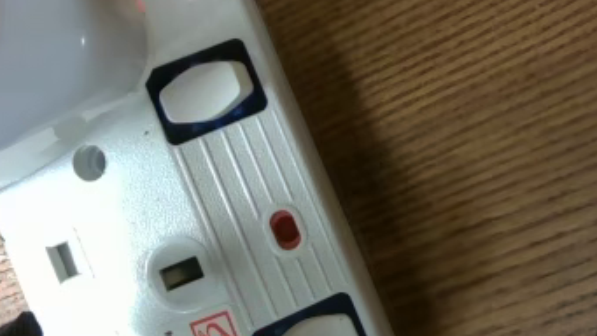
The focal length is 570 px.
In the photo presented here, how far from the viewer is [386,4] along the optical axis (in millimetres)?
123

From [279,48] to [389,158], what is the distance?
0.116 feet

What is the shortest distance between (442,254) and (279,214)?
40 mm

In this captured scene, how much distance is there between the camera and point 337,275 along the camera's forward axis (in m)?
0.11

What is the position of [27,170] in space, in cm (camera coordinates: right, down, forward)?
(-5.2, 0.0, 11.0)

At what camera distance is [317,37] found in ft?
0.42

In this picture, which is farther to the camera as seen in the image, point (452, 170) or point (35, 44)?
point (452, 170)

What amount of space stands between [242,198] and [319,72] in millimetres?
36

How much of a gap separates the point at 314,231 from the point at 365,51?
42 mm

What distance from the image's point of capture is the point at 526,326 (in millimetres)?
123

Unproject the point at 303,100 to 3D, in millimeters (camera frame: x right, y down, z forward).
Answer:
(1, -15, 129)

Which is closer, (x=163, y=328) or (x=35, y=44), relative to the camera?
(x=35, y=44)

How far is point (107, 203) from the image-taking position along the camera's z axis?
113mm

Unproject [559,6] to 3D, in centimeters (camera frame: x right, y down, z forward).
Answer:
(5.5, -3.4, 11.6)

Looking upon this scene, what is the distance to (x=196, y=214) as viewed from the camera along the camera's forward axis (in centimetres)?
11.1

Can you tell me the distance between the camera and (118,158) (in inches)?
4.39

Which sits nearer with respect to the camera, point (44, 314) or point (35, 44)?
point (35, 44)

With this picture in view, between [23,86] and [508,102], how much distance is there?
0.303 feet

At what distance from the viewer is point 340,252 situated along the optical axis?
0.11 m

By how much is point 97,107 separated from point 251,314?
4.8cm

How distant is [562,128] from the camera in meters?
0.12
